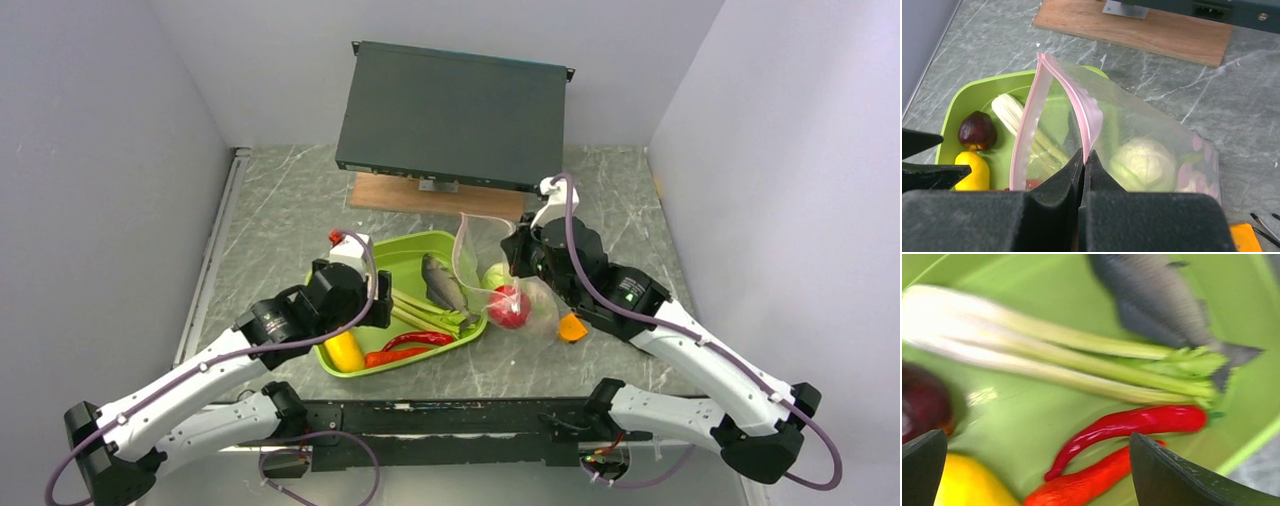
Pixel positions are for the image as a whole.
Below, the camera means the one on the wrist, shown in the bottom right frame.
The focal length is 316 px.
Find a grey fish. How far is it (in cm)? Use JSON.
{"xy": [1150, 287], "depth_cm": 27.7}
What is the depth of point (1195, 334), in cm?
28.9
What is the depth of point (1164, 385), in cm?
28.7
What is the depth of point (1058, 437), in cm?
30.5
